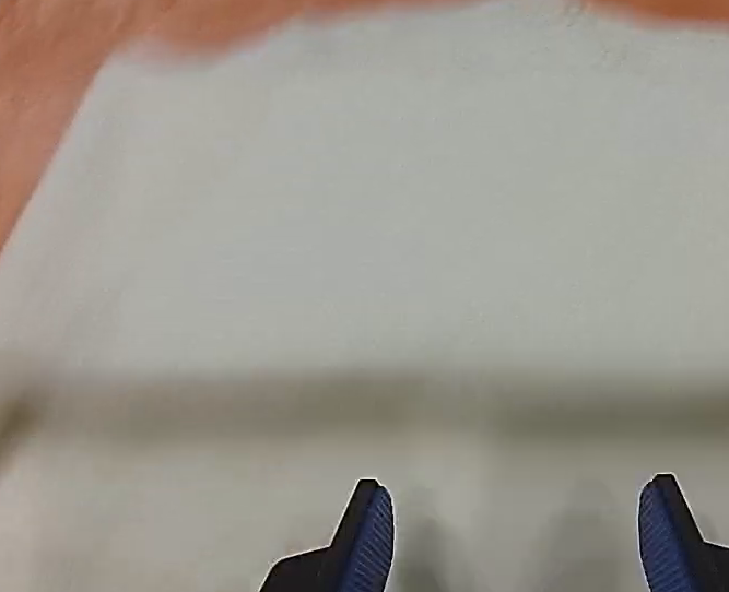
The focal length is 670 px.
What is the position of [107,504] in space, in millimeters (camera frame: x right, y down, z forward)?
(-65, 48, 152)

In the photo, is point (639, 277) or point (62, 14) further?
point (62, 14)

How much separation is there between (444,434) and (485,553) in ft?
0.100

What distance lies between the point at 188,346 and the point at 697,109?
0.188 meters

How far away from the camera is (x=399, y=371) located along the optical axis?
163 mm

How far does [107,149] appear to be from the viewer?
0.846 ft

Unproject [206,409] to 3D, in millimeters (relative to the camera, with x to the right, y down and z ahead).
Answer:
(-41, 28, 166)

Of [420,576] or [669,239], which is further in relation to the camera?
[669,239]

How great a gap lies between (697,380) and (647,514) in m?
0.054

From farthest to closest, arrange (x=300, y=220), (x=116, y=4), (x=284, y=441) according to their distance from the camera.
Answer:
(x=116, y=4) > (x=300, y=220) > (x=284, y=441)

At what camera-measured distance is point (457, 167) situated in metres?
0.211

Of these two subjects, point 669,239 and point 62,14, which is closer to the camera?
point 669,239

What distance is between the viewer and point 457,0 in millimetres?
320

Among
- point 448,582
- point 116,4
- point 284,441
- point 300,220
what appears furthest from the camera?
point 116,4

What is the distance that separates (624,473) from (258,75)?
0.695ft

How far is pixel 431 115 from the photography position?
23.3 cm

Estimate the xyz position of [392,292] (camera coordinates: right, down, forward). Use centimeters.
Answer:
(0.8, -0.1, 18.0)

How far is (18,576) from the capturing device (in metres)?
0.141

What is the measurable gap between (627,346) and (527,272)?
0.114 feet

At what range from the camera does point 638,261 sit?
0.565ft

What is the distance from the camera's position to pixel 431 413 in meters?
0.154

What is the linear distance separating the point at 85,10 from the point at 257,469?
401mm

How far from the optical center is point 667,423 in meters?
0.139
